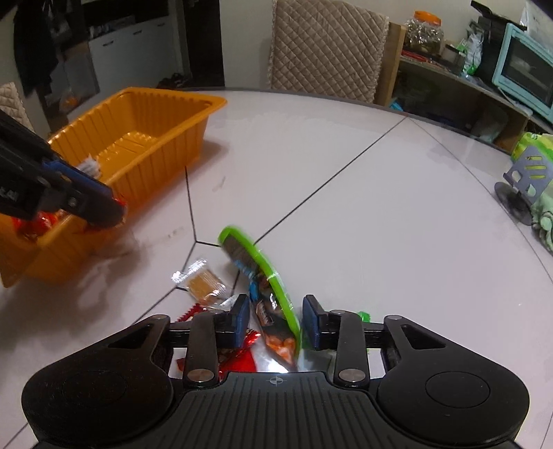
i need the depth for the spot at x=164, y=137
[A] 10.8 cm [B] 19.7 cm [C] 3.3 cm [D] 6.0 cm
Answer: B
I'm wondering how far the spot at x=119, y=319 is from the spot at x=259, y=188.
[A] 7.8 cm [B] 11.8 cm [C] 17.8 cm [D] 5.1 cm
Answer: C
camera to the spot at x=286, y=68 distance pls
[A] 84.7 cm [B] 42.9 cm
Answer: A
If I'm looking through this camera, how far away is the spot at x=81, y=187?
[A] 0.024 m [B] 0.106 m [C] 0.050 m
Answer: B
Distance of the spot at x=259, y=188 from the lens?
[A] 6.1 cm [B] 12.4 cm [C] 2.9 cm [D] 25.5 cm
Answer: D
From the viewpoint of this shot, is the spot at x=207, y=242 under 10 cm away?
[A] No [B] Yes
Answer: A
